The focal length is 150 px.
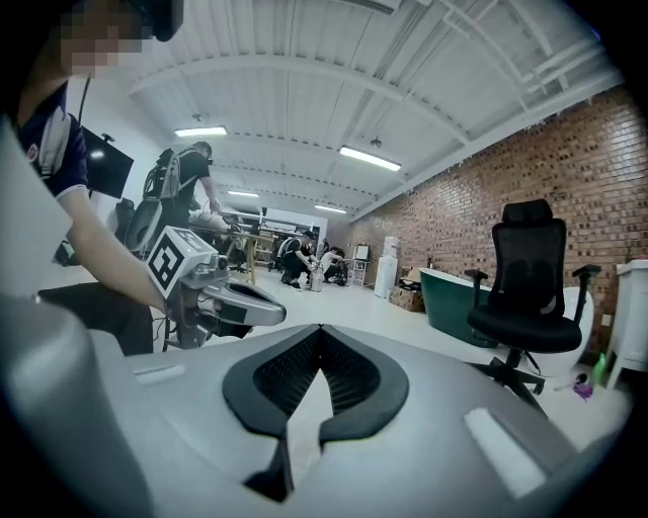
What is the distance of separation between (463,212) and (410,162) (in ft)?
5.49

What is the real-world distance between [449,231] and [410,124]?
1828mm

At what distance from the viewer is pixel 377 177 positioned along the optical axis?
3.63 metres

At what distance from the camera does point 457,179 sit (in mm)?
1846

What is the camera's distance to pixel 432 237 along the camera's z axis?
2.33 metres

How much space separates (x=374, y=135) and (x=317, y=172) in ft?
6.43

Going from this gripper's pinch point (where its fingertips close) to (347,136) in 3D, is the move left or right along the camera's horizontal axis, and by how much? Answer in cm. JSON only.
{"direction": "right", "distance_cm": 47.7}

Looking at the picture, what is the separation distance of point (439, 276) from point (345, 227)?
498.4 cm

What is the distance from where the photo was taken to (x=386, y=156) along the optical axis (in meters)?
2.75

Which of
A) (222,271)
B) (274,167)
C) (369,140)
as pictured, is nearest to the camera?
(222,271)

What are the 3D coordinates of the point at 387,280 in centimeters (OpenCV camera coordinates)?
(130.8, 54.8, 293.8)

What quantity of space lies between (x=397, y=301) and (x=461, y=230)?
1.53 metres

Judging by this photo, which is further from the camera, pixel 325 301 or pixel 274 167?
pixel 274 167

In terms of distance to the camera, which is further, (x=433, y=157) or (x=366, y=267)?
(x=366, y=267)

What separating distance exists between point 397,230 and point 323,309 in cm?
266.3

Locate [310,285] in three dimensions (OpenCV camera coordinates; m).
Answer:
(-0.232, 0.601, 2.822)

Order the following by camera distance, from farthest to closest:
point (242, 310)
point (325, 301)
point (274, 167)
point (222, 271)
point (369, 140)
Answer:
point (274, 167) → point (369, 140) → point (325, 301) → point (222, 271) → point (242, 310)

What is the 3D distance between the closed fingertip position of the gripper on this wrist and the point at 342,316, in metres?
1.68

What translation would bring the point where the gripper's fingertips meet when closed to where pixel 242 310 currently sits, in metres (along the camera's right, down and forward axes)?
(-0.089, 0.015, 0.059)

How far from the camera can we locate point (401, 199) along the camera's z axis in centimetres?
334.1

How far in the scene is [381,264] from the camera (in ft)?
10.31

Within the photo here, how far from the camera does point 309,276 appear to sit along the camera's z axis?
291.9cm

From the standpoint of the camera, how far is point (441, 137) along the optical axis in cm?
180.7

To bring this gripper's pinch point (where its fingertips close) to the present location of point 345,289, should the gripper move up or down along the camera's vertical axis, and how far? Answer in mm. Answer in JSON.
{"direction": "down", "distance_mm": 780}

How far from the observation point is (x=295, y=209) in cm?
581.0

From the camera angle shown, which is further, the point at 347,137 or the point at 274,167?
the point at 274,167

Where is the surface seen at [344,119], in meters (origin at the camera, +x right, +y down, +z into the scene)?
(0.371, -2.252, 2.071)
